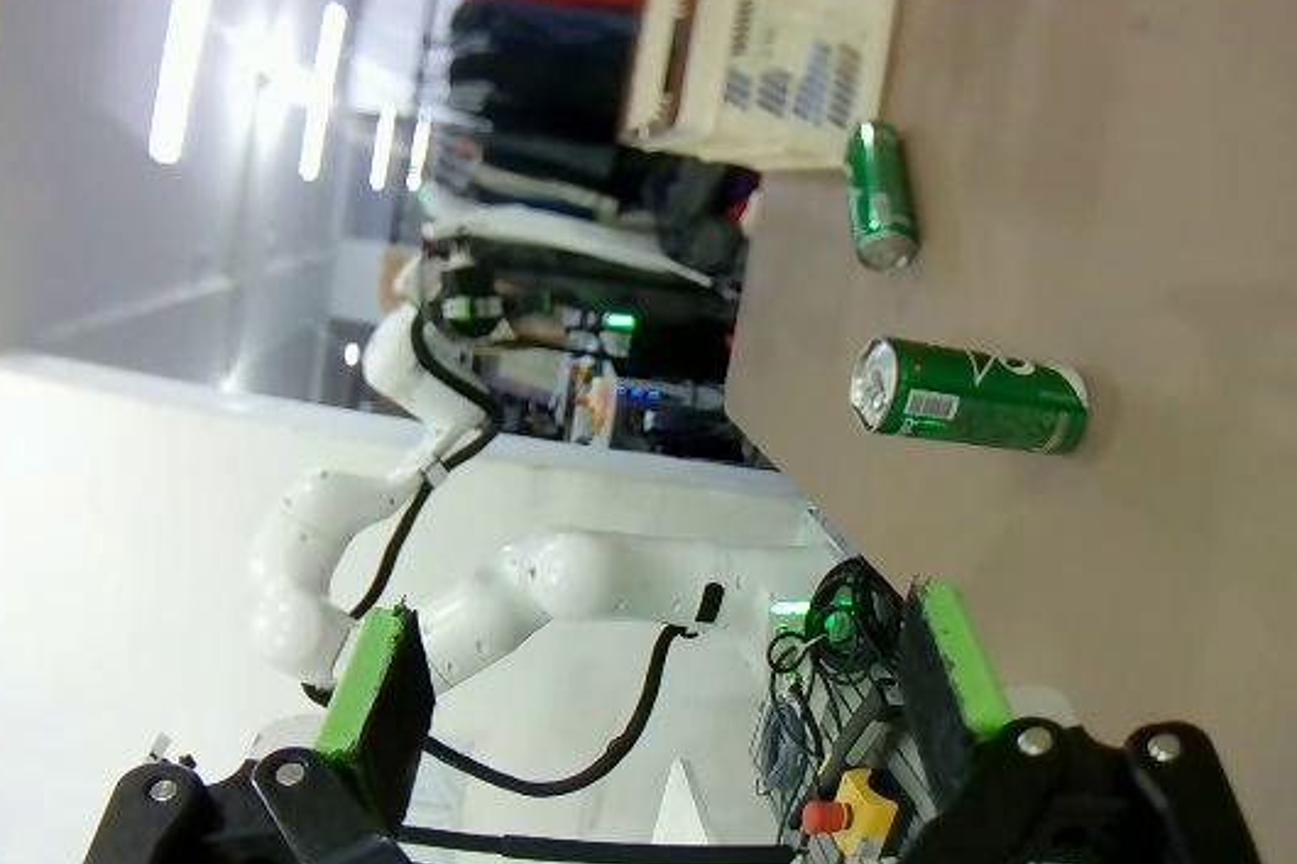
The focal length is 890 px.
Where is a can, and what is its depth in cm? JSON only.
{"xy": [911, 390], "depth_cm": 43.1}
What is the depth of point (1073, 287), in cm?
48.4
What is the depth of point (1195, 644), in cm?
33.4
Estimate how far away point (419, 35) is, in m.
4.292
